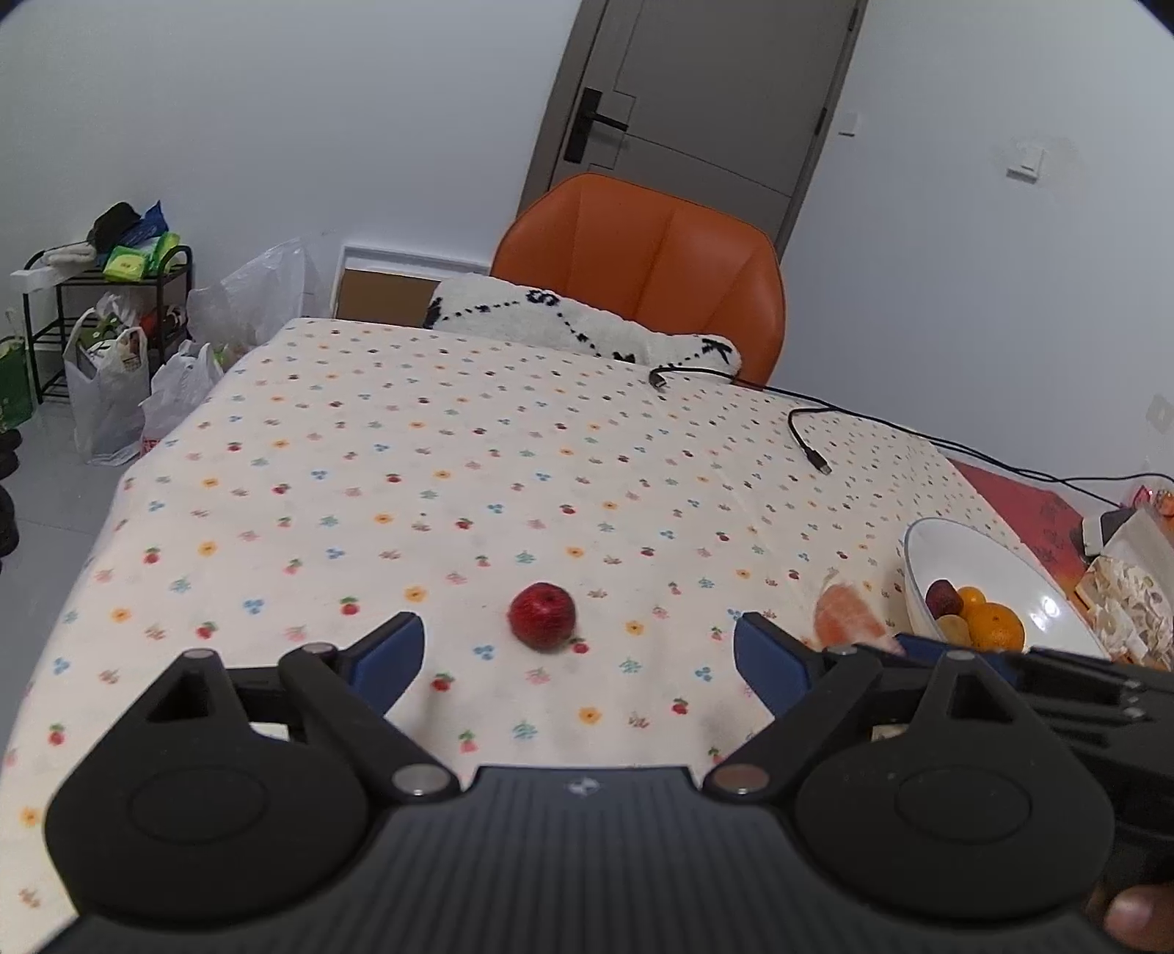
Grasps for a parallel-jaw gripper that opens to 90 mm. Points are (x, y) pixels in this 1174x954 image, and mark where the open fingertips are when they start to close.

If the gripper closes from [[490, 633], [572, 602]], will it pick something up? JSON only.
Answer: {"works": true}

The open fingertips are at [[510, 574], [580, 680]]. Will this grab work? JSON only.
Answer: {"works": true}

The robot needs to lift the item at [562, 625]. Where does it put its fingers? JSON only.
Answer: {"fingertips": [[481, 604], [596, 643]]}

